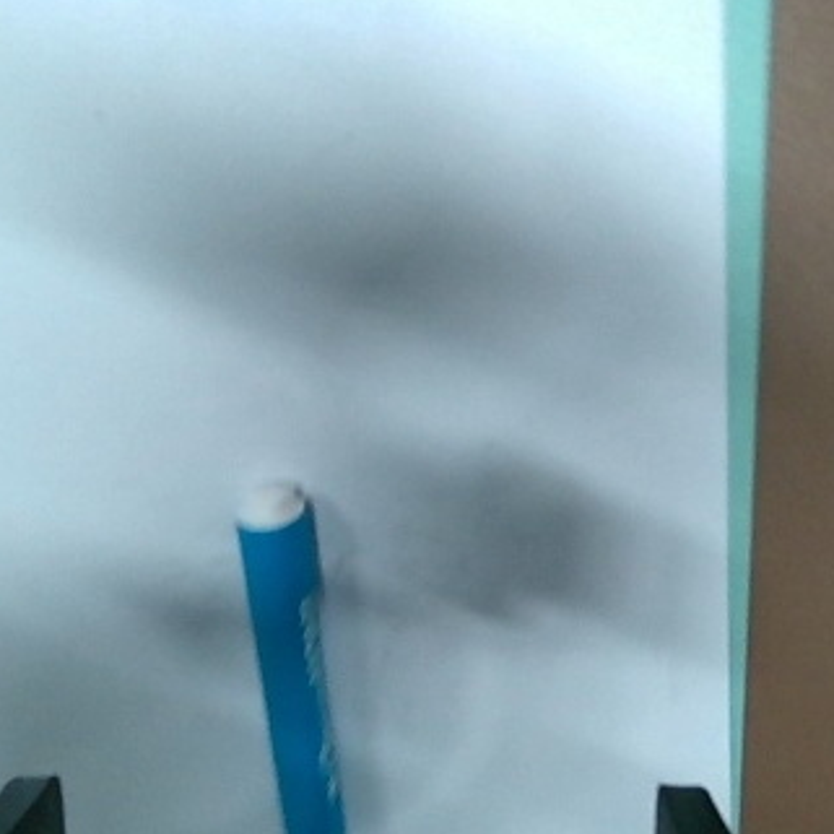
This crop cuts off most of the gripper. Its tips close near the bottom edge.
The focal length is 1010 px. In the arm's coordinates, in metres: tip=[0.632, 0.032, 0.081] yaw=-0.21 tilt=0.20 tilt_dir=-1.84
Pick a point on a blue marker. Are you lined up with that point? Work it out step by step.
Blue marker: at (294, 700)
Where the gripper would land: (388, 596)
Offset right in the picture ≈ -0.022 m
Offset up in the picture ≈ -0.019 m
Picture right, in the arm's axes = (cos(yaw), sin(yaw)) = (cos(-0.21), sin(-0.21)) = (0.978, -0.208)
Picture up, in the arm's axes = (-sin(yaw), cos(yaw)) = (0.208, 0.978)
Move = offset right × picture right + offset up × picture up = -0.022 × (0.978, -0.208) + (-0.019) × (0.208, 0.978) = (-0.025, -0.014) m
Goal = tip + move = (0.632, 0.032) + (-0.025, -0.014) = (0.607, 0.018) m
Length of the move = √((-0.025)² + (-0.014)²) = 0.029 m
Lined up (within 0.02 m)? 0.029 ≥ 0.02, so no
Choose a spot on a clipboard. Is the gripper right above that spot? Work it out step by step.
Clipboard: at (455, 128)
Where the gripper would land: (388, 596)
Offset right in the picture ≈ 0.017 m
Offset up in the picture ≈ 0.105 m
Picture right, in the arm's axes = (cos(yaw), sin(yaw)) = (cos(-0.21), sin(-0.21)) = (0.978, -0.208)
Picture up, in the arm's axes = (-sin(yaw), cos(yaw)) = (0.208, 0.978)
Move = offset right × picture right + offset up × picture up = 0.017 × (0.978, -0.208) + 0.105 × (0.208, 0.978) = (0.038, 0.099) m
Goal = tip + move = (0.632, 0.032) + (0.038, 0.099) = (0.670, 0.131) m
Length of the move = √(0.038² + 0.099²) = 0.106 m
Lined up (within 0.02 m)? 0.106 ≥ 0.02, so no
